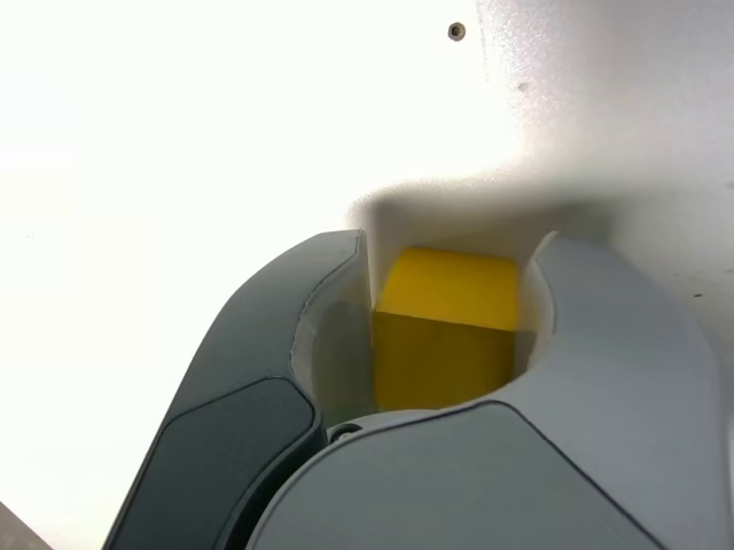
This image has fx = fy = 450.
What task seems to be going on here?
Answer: Grasping or placing a block
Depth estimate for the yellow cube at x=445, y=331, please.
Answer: The yellow cube at x=445, y=331 appears at a camera distance of 12.0 cm.
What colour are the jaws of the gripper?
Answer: Grey
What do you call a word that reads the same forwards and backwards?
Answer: A word that reads the same in both directions is called a palindrome.
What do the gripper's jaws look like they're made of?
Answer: They look like they're made of smooth, hard plastic.
